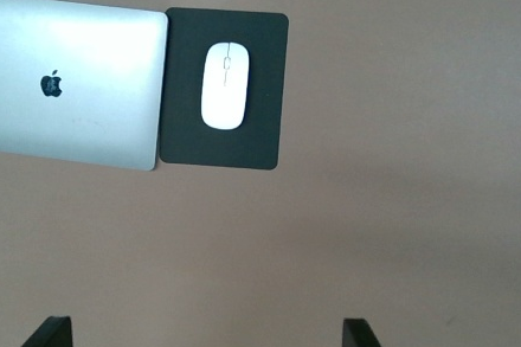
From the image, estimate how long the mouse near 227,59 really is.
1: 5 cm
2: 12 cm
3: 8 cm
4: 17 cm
2
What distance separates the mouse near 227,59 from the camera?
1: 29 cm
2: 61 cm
2
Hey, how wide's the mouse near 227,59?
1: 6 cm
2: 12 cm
1
